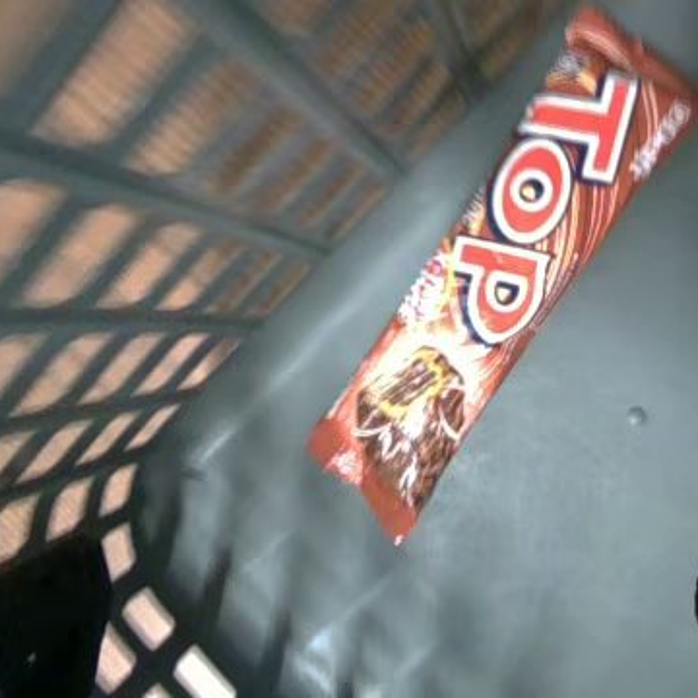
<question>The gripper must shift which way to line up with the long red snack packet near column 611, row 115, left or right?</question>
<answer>right</answer>
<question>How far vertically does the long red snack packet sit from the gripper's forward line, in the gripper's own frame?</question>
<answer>A correction of 2.1 inches up.</answer>
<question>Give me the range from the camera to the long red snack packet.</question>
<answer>7.6 inches.</answer>
